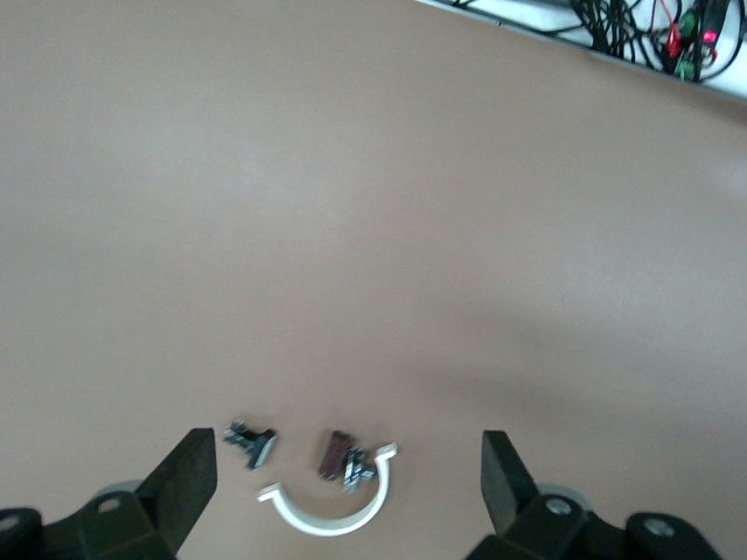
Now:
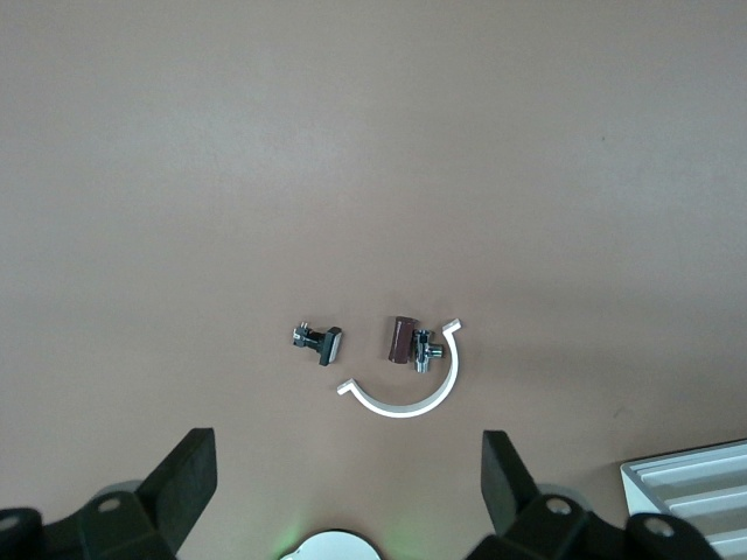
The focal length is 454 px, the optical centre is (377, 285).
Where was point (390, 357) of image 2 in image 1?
[320, 470]
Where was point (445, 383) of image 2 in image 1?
[371, 504]
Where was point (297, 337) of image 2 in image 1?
[229, 434]
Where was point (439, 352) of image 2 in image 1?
[370, 474]
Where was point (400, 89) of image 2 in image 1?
[378, 212]
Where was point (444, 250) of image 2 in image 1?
[393, 373]
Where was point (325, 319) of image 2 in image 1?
[262, 418]
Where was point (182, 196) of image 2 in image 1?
[140, 271]
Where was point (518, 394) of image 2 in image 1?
[442, 527]
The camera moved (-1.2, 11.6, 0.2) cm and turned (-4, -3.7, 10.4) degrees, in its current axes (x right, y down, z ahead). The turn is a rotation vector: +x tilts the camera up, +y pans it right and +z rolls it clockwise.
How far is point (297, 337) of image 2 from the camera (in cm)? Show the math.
Same point in image 1: (229, 434)
Lens distortion: small
With the camera's turn undone = (229, 434) rotated by (4, 3.7, -10.4) degrees = (289, 418)
Parallax in y = 418 - 337 = 81 px
Pixels from centre = 418 - 285 = 133 px
Depth = (focal length * move down - pixels from centre * move ahead) / parallax = (454 * 11.6 - 133 * 0.2) / 81 = (5266.4 - 26.6) / 81 = 5239.8 / 81 = 64.7 cm
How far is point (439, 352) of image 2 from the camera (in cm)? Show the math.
Same point in image 1: (370, 474)
Lens distortion: small
With the camera's turn undone = (370, 474) rotated by (4, 3.7, -10.4) degrees = (430, 434)
Parallax in y = 434 - 352 = 82 px
Pixels from centre = 434 - 285 = 149 px
Depth = (focal length * move down - pixels from centre * move ahead) / parallax = (454 * 11.6 - 149 * 0.2) / 82 = (5266.4 - 29.8) / 82 = 5236.6 / 82 = 63.9 cm
